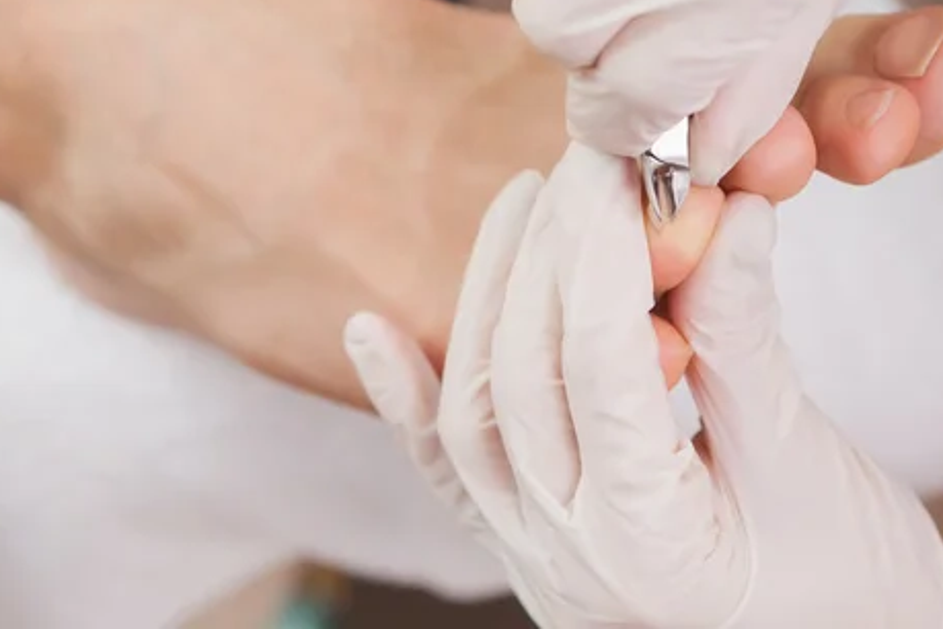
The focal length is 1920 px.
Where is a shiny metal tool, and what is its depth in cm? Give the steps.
Location: (666, 173)
Edge pixels: (658, 225), (681, 122)
Size in the image = √((681 − 658)² + (225 − 122)²) = 106 px
Actual size ≈ 2.3 cm
Distance from the camera = focal length × actual size ÷ size in the image = 1920 × 2.3 ÷ 106 = 41.7 cm
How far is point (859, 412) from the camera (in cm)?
54.3
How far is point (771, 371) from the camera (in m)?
0.445
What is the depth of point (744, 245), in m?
0.417
